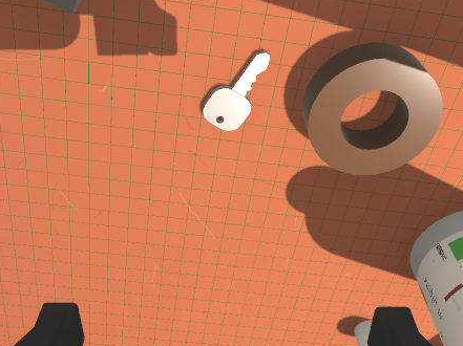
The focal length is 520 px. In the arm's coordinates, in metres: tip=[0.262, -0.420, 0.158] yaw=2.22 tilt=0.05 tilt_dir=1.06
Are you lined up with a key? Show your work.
Key: at (234, 96)
Going straight down, the gripper lands at: (223, 115)
Offset right in the picture: about 0.006 m
Offset up in the picture: about 0.012 m
Picture right, in the arm's axes = (cos(yaw), sin(yaw)) = (cos(2.22), sin(2.22)) = (-0.605, 0.797)
Picture up, in the arm's axes = (-sin(yaw), cos(yaw)) = (-0.797, -0.605)
Move = offset right * picture right + offset up * picture up = 0.006 * (-0.605, 0.797) + 0.012 * (-0.797, -0.605) = (-0.013, -0.002) m
New position = tip + move = (0.262, -0.420) + (-0.013, -0.002) = (0.249, -0.422) m
Distance to move = sqrt((-0.013)^2 + (-0.002)^2) = 0.013 m
Lined up (within 0.02 m)? 0.013 < 0.02, so yes
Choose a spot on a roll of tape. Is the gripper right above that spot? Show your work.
Roll of tape: at (382, 138)
Going straight down, the gripper lands at: (223, 115)
Offset right in the picture: about 0.080 m
Offset up in the picture: about -0.007 m
Picture right, in the arm's axes = (cos(yaw), sin(yaw)) = (cos(2.22), sin(2.22)) = (-0.605, 0.797)
Picture up, in the arm's axes = (-sin(yaw), cos(yaw)) = (-0.797, -0.605)
Move = offset right * picture right + offset up * picture up = 0.080 * (-0.605, 0.797) + (-0.007) * (-0.797, -0.605) = (-0.043, 0.068) m
New position = tip + move = (0.262, -0.420) + (-0.043, 0.068) = (0.219, -0.352) m
Distance to move = sqrt((-0.043)^2 + 0.068^2) = 0.080 m
Lined up (within 0.02 m)? 0.080 >= 0.02, so no
